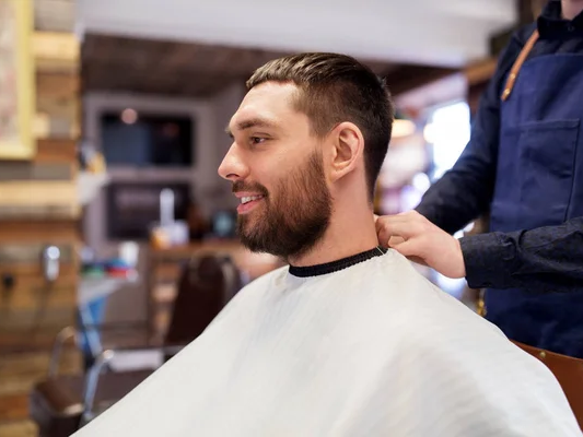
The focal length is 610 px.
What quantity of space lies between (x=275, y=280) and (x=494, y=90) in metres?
0.65

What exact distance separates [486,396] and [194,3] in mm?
3621

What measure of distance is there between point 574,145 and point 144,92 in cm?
768

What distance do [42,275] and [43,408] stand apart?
118 centimetres

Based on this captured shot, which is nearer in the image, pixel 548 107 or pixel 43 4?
pixel 548 107

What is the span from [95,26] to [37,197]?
1.31 meters

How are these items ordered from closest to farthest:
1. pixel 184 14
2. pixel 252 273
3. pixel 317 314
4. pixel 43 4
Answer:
pixel 317 314 → pixel 43 4 → pixel 184 14 → pixel 252 273

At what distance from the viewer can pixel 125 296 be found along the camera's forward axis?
6472 mm

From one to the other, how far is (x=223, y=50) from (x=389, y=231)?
538 cm

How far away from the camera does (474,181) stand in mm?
1357

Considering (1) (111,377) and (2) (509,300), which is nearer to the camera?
(2) (509,300)

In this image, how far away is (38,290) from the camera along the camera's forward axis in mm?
3187

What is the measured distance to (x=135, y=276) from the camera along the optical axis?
3.86 m

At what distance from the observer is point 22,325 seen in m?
3.17

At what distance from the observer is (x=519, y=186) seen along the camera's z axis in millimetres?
1205

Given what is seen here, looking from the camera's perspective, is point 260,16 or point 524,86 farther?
point 260,16

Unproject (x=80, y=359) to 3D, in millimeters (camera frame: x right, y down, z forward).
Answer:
(-1141, 766, 3264)

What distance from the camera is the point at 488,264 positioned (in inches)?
41.6

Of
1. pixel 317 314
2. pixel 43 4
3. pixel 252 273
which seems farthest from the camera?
pixel 252 273

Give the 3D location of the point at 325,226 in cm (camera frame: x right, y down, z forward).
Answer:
(6, 1, 109)

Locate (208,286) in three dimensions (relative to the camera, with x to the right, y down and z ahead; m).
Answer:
(-0.40, 0.33, 2.92)

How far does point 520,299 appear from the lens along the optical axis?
1.19 metres

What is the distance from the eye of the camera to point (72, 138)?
10.6 ft
